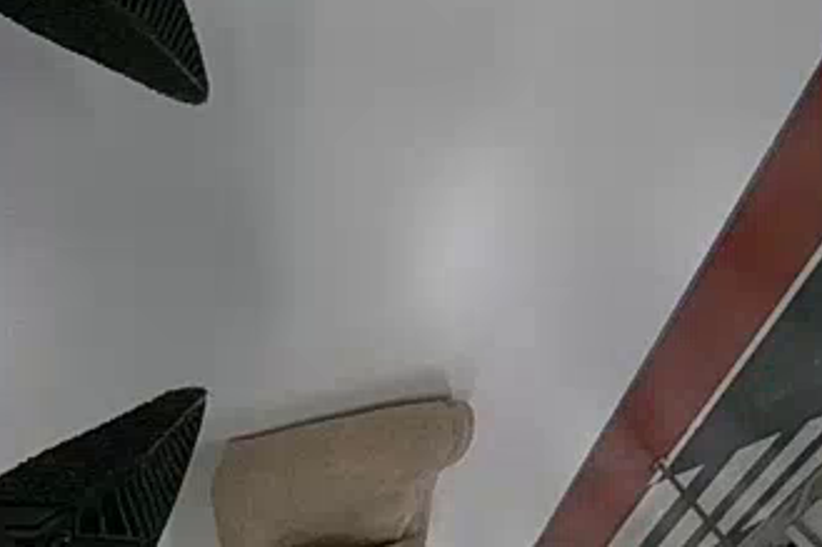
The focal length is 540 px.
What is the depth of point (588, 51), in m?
0.281
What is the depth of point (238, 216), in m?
0.250
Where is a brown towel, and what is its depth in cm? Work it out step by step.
Location: (323, 483)
Endpoints: (218, 473), (438, 473)
Apparent size = 438 - 218 = 220 px
Actual size ~ 15.8 cm
Depth = focal length * actual size / apparent size = 540 * 15.8 / 220 = 38.8 cm
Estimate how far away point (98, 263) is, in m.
0.234
